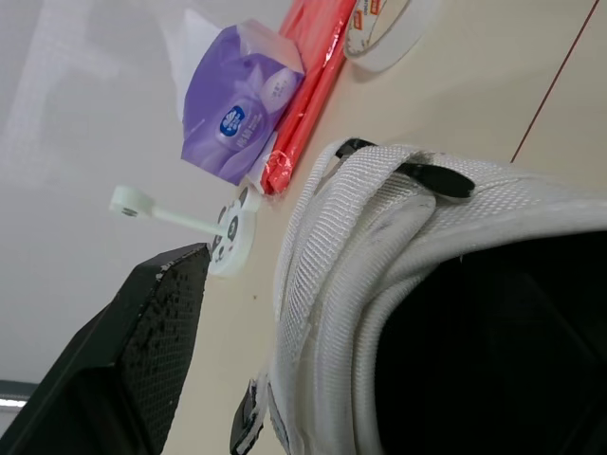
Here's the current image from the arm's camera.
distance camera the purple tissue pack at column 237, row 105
30 centimeters
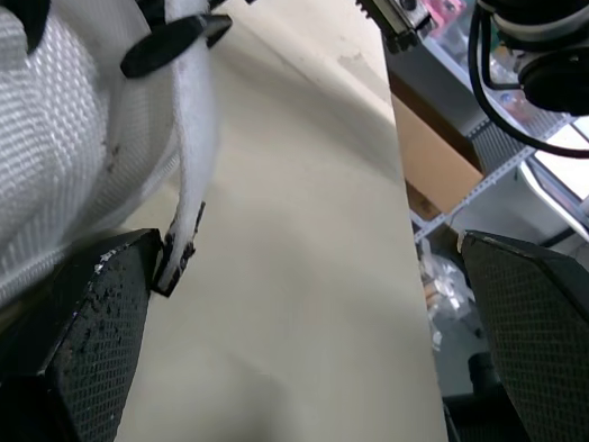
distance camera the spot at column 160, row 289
10 centimeters
